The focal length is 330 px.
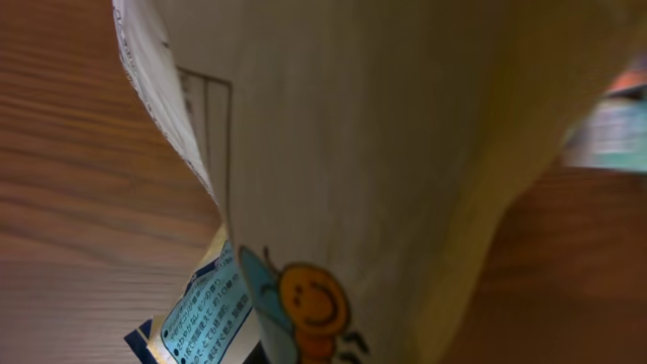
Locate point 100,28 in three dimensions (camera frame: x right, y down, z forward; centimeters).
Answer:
(-13.5, -9.3, 20.0)

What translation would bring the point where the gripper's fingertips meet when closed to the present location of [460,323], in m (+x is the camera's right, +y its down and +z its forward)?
(0.105, 0.072, 0.150)

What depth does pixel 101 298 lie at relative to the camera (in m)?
0.196

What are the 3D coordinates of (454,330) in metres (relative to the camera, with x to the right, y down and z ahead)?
(0.100, 0.112, 0.244)

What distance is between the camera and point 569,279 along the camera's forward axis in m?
0.267

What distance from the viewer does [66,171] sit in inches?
7.63

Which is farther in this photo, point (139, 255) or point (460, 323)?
point (460, 323)

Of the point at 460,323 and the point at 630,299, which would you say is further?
the point at 630,299

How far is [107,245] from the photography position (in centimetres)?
19.7

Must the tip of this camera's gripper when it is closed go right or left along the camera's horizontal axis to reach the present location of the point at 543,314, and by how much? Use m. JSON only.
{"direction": "right", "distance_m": 0.179}

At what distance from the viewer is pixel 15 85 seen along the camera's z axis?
19.0 centimetres

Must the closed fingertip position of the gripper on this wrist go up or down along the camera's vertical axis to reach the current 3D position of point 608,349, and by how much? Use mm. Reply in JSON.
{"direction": "down", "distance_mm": 107}

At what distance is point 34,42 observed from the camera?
0.192 metres

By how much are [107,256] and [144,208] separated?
0.115 ft

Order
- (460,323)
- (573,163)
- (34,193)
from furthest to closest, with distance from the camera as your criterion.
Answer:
(573,163), (460,323), (34,193)

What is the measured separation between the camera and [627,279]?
0.279 m

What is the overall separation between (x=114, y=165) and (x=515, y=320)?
0.308 m

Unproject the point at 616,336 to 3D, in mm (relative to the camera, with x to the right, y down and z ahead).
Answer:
(250, 131, 275)

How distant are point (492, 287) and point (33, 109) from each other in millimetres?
332

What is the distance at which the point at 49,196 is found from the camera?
191 millimetres

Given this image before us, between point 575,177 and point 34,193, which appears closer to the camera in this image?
point 34,193

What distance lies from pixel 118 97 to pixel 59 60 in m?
0.039

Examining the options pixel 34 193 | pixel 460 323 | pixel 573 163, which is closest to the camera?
pixel 34 193

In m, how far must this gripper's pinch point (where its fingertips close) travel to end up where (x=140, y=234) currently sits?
0.154

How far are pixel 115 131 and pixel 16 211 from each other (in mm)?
70

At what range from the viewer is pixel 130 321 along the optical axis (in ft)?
0.651

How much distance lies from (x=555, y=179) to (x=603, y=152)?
0.041 m
